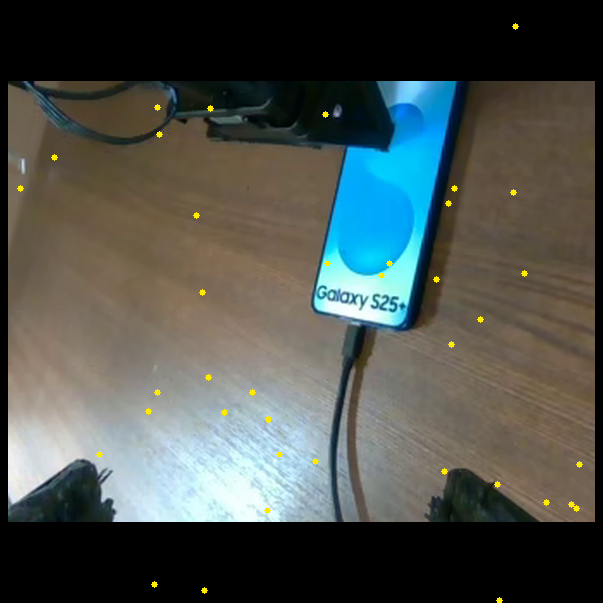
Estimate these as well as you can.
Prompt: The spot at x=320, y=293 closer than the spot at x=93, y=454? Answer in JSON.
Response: {"answer": true}

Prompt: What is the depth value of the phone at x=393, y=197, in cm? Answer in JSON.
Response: {"answer_cm": 32.2}

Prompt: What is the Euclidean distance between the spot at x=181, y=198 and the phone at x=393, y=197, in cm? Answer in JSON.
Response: {"answer_cm": 23.8}

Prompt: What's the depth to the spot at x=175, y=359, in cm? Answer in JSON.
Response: {"answer_cm": 45.9}

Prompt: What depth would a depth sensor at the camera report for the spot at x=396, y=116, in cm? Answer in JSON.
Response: {"answer_cm": 32.9}

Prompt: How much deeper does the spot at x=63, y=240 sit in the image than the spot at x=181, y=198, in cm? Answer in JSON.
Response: {"answer_cm": 17.3}

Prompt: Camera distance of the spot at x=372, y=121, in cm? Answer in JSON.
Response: {"answer_cm": 30.2}

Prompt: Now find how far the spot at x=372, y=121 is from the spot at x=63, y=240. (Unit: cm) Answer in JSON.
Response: {"answer_cm": 49.3}

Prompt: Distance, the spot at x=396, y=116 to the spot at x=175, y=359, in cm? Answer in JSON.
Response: {"answer_cm": 25.8}

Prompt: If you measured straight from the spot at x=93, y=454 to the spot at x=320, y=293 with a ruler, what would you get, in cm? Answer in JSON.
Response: {"answer_cm": 31.5}

